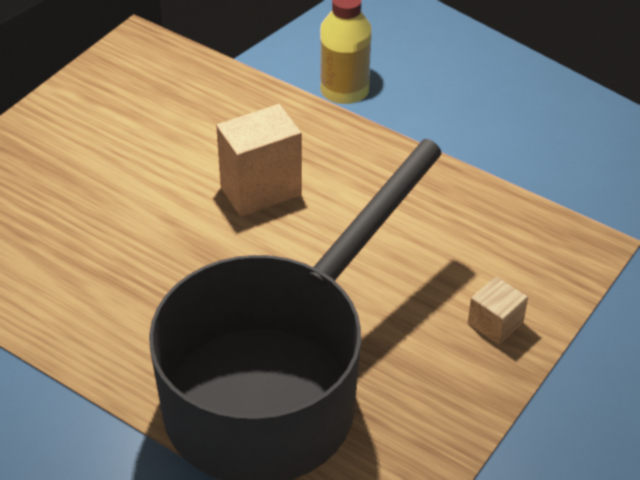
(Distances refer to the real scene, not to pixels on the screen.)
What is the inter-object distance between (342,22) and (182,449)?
1.612 feet

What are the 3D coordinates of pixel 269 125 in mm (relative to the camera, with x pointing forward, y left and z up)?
(1225, 48, 109)

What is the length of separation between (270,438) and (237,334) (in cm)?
17.1

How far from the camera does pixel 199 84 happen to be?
1.397m

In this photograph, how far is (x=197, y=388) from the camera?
3.633 feet

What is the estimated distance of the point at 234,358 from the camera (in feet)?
3.708

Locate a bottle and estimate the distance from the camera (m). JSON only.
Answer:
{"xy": [345, 53], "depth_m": 1.329}

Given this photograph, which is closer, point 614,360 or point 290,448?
point 290,448

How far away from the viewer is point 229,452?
3.324ft

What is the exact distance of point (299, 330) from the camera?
1.144 m

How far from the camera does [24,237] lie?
123.6 centimetres

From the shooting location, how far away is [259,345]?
114.1 cm

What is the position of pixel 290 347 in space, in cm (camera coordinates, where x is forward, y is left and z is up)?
(113.9, 2.6, -9.5)

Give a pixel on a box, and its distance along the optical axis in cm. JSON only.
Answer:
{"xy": [260, 159], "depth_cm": 121.6}

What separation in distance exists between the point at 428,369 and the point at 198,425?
230 mm

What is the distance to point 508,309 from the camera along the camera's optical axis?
1129 mm

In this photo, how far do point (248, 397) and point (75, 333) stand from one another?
0.571 ft

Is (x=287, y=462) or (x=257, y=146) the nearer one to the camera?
(x=287, y=462)

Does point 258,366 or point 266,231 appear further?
point 266,231
